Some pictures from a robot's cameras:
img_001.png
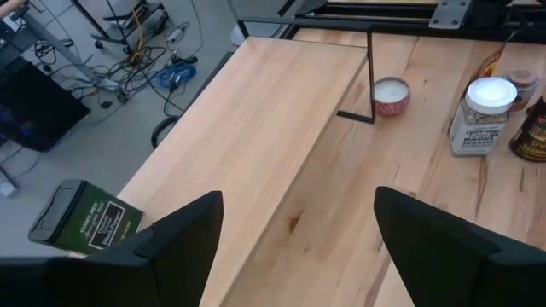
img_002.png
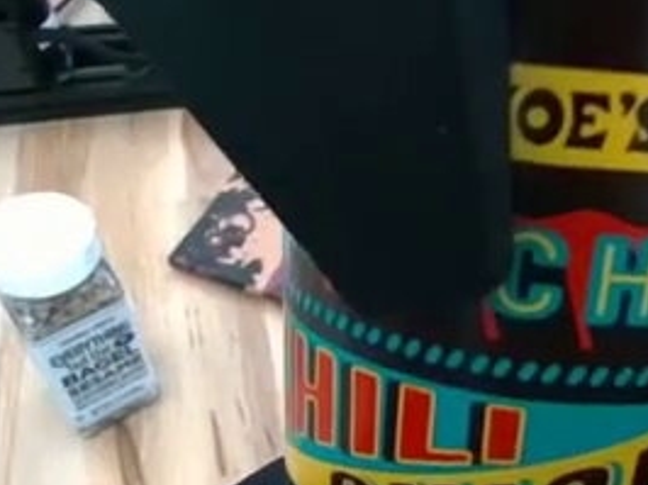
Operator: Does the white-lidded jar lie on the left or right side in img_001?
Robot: right
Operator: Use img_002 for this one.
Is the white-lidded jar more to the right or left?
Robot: left
